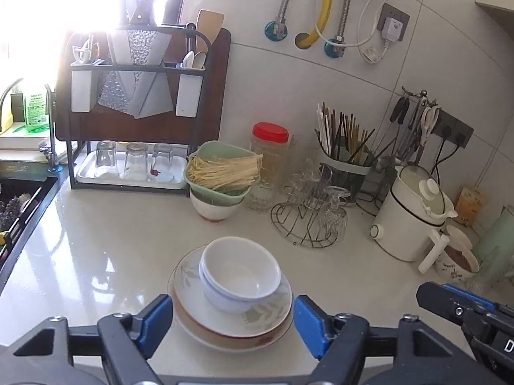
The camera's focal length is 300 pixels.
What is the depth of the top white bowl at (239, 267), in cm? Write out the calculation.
Actual size ≈ 12.0 cm
Edge pixels: (204, 251), (277, 287)
Size in the image = √((277 - 204)² + (287 - 251)²) = 81 px
Distance = focal length × actual size / size in the image = 300 × 12.0 / 81 = 44.4 cm
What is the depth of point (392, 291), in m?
0.59
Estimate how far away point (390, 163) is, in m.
0.73
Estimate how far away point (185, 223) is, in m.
0.62
